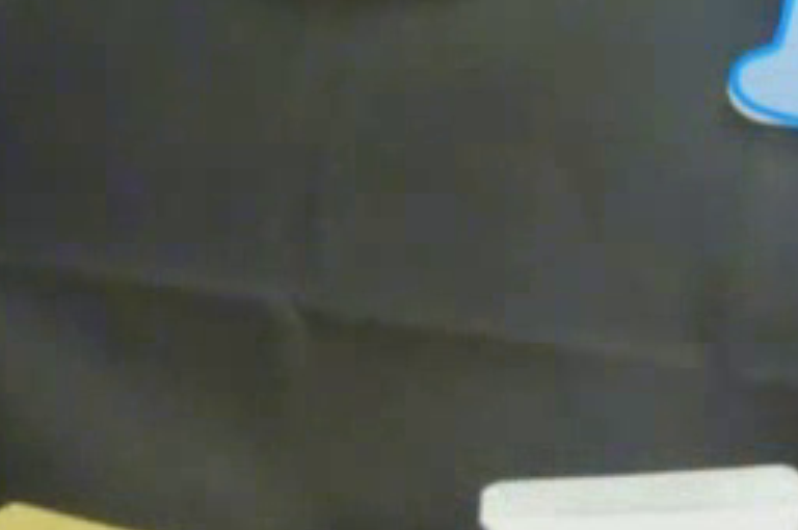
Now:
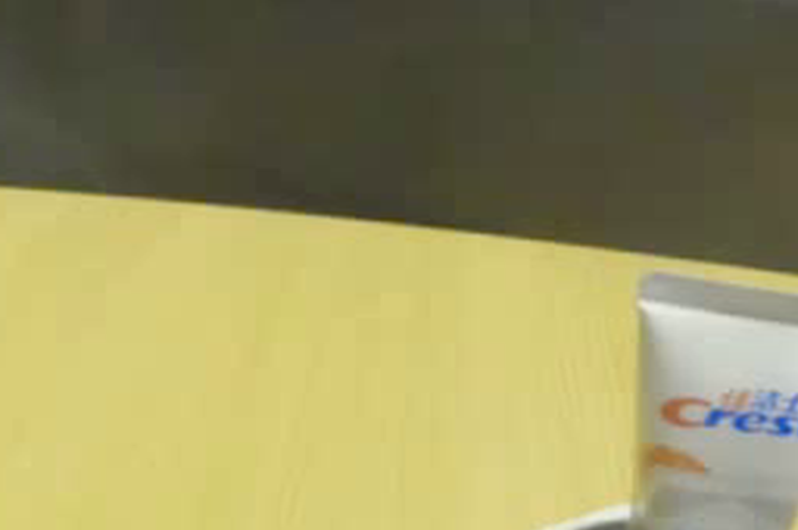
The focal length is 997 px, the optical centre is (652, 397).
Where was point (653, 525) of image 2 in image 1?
moved
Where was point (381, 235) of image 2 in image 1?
out of view
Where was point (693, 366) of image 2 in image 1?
moved
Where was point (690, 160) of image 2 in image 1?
out of view
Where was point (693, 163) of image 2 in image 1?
out of view
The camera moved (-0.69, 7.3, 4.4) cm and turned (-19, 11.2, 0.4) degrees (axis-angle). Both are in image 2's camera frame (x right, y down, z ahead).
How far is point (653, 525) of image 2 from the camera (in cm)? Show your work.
In image 1: it moved, so can't triangulate
Depth ≈ 21.2 cm
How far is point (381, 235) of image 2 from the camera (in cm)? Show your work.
In image 1: out of view, so can't triangulate
Depth ≈ 65.0 cm
